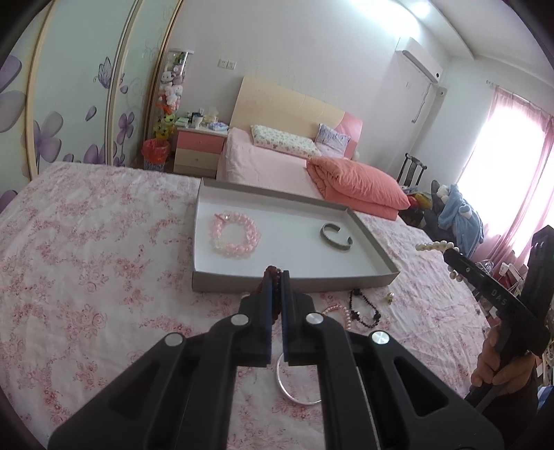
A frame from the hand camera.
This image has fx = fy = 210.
Q1. Check if point (447, 273) is closer to camera than point (324, 174). True or false?
A1. true

Q2. Find the real distance, not the image one, between point (386, 144) and point (132, 289). In m, please. Round it. Just the number.
A2. 3.16

Q3. Measured from the camera, is point (177, 195) farther than point (273, 161)? True or false?
A3. false

